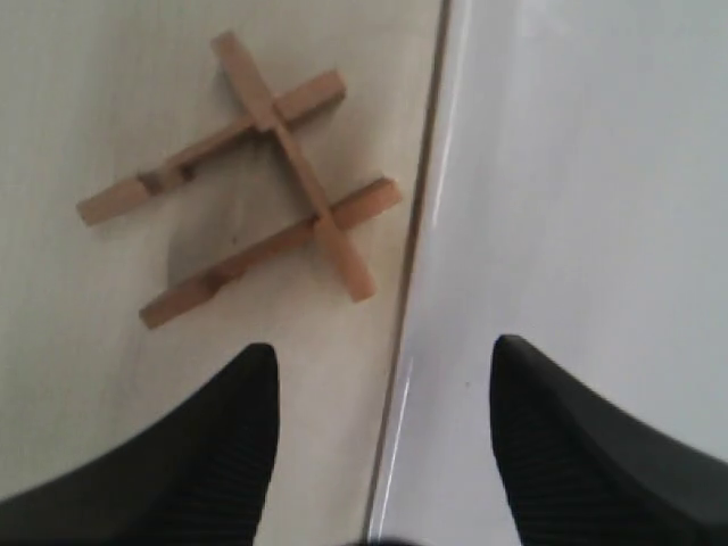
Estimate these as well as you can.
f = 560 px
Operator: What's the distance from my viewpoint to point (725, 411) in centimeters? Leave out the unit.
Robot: 18.1
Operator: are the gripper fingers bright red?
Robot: no, they're black
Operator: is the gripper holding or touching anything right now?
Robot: no, nothing between the fingers
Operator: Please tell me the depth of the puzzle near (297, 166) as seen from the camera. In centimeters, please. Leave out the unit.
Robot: 15.6
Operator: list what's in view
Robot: notched wooden pieces, pale flat surfaces, dark gripper fingers
